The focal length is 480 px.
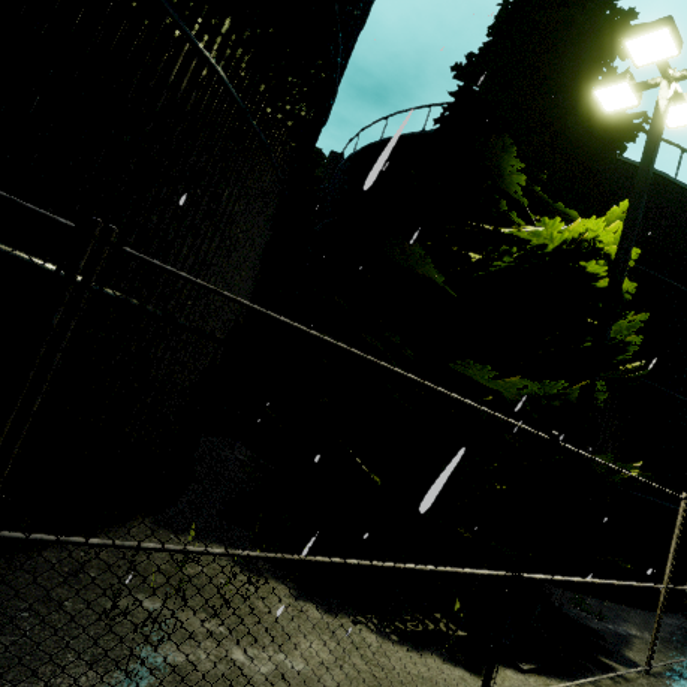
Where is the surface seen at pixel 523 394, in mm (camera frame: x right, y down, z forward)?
(2830, 757, 7436)

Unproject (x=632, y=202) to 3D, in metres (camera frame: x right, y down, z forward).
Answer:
(4.90, -2.41, 7.81)

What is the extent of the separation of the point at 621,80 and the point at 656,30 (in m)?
1.21

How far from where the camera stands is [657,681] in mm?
8225

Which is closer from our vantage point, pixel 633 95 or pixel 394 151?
pixel 633 95

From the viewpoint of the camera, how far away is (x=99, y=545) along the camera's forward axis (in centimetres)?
281

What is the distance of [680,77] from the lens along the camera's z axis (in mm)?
7925

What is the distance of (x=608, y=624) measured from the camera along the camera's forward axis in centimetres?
1069

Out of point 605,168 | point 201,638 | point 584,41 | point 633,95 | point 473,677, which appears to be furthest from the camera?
point 605,168

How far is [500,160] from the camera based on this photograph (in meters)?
9.04

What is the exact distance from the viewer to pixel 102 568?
572cm

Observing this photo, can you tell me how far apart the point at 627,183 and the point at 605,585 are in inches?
450

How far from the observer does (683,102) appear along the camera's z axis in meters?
8.36

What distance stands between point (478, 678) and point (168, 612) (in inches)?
153

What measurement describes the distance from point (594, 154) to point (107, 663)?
11.3 meters

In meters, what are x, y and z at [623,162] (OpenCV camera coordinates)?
(8.44, -5.50, 13.85)

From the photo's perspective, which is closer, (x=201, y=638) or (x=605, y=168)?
(x=201, y=638)

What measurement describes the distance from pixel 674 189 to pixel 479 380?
36.9 feet

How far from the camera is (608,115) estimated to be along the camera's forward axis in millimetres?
9201

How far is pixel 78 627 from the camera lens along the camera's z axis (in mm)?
4538

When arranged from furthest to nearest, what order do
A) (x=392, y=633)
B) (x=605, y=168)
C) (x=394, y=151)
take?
(x=394, y=151) → (x=605, y=168) → (x=392, y=633)

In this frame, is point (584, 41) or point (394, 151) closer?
point (584, 41)

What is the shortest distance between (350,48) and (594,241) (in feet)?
22.4
